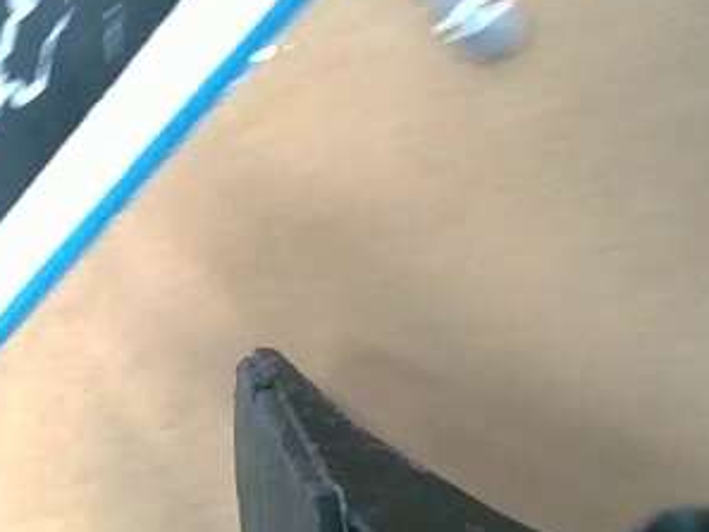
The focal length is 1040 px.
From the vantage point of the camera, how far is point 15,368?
22.5cm

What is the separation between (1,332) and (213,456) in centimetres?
6.4

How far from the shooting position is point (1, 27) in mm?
239

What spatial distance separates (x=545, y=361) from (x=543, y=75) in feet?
0.142

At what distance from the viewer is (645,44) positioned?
0.157 metres

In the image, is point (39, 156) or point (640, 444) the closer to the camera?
point (640, 444)

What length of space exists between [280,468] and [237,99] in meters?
0.106

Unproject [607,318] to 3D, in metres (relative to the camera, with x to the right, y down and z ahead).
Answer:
(0.036, 0.008, 0.161)

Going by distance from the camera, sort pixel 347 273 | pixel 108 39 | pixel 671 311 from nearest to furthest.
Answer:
pixel 671 311, pixel 347 273, pixel 108 39

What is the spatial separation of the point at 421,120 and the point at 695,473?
0.066 m

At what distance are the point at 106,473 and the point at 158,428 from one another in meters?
0.019

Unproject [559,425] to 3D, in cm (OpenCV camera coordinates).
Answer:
(2.9, 2.4, 16.4)

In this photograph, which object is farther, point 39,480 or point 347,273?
point 39,480

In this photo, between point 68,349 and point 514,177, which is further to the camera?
point 68,349

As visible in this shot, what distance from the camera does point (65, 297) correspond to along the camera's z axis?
216mm

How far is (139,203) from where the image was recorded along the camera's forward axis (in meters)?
0.206

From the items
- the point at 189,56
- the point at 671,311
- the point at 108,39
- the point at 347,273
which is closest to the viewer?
the point at 671,311

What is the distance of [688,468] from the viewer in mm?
156

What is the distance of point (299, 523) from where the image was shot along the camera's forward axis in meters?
0.092

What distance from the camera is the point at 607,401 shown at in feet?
0.529

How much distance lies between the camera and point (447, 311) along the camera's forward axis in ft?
0.563

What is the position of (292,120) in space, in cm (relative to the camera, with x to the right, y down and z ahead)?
(-1.2, -2.6, 18.7)

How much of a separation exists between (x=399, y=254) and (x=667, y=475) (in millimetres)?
51
